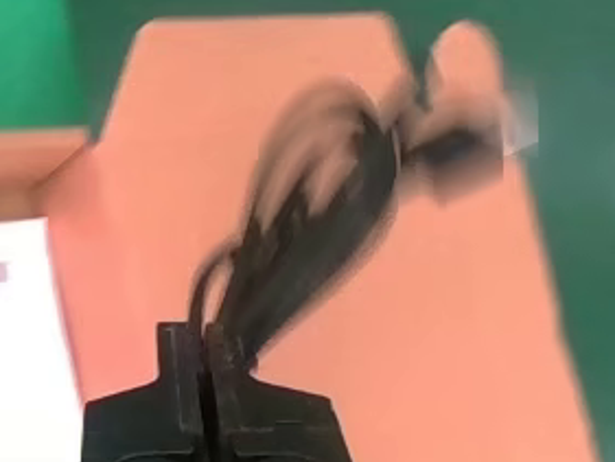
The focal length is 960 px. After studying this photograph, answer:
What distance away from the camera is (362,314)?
0.42 metres

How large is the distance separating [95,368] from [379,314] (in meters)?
0.13

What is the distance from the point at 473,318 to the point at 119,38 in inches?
8.35

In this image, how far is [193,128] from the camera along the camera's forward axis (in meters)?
0.41

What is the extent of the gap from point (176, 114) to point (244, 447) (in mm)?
300

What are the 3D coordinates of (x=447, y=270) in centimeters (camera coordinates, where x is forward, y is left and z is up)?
(46.2, -6.3, -1.9)

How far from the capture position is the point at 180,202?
1.278ft

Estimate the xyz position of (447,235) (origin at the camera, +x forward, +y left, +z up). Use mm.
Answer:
(468, -63, -3)

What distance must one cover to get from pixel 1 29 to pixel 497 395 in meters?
0.28

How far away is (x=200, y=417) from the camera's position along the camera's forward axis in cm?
12.9

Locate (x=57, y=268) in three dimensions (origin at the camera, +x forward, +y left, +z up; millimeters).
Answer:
(387, 104, -15)

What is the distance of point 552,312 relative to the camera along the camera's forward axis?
490 millimetres

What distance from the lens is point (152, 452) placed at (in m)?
0.12

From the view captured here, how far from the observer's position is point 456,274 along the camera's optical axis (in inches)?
18.29

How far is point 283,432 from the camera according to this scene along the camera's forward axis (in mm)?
125

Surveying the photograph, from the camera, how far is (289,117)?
44.6 cm
